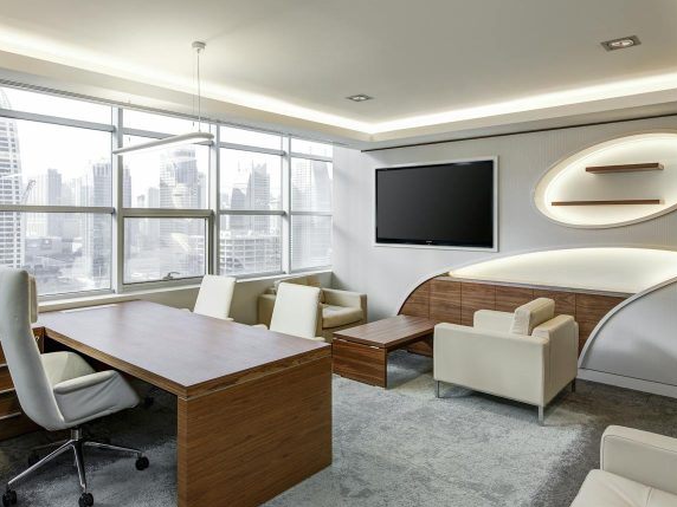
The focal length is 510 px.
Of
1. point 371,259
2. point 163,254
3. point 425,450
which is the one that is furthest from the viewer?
point 371,259

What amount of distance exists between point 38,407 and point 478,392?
3.31 metres

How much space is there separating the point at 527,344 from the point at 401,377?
4.73ft

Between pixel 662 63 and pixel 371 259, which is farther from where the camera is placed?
pixel 371 259

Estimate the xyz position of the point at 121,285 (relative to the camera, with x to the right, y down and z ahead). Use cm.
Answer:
(-207, 30, 478)

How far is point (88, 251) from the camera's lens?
4.63 m

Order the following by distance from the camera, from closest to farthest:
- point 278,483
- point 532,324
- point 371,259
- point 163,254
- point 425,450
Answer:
point 278,483, point 425,450, point 532,324, point 163,254, point 371,259

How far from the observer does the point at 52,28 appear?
2.97 meters

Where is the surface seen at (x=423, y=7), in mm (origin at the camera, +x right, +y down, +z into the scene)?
(450, -1316, 2696)

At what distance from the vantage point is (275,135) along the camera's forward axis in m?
6.19

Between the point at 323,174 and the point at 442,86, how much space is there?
10.1 ft

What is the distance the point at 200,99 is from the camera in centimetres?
432

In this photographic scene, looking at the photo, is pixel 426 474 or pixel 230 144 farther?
pixel 230 144

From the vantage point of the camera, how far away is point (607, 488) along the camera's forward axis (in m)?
2.03

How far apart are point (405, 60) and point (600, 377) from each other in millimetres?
3362

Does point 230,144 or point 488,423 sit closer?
point 488,423

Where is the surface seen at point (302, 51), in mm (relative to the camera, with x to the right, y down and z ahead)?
(-245, -1367, 3387)

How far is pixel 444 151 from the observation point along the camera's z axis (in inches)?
227

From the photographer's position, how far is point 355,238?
668 centimetres

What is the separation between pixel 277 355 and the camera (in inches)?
109

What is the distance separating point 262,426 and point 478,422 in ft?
6.17

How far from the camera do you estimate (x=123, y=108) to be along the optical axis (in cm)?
436

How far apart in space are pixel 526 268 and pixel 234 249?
324cm
